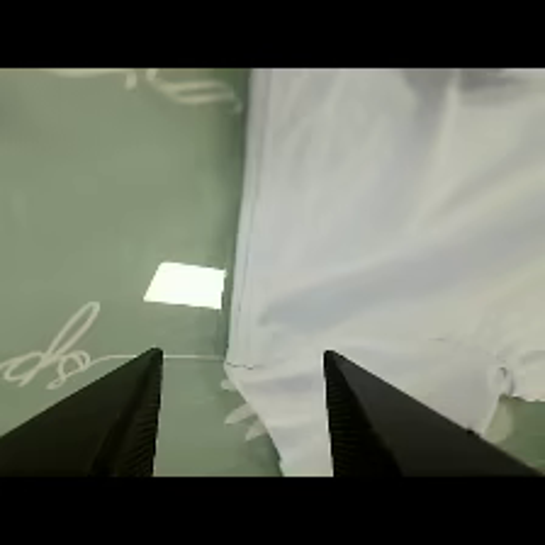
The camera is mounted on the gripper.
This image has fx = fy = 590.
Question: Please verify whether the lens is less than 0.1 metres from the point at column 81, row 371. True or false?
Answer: False

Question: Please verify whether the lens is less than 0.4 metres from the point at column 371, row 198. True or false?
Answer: True

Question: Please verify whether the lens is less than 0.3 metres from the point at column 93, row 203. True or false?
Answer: True

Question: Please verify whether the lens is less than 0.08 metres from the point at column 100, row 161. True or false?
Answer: False

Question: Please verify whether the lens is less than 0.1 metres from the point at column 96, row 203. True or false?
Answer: False

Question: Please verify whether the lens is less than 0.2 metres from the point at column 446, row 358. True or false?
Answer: False

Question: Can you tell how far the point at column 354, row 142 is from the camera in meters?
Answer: About 0.219 metres

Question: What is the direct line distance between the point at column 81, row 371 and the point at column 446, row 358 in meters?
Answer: About 0.214 metres

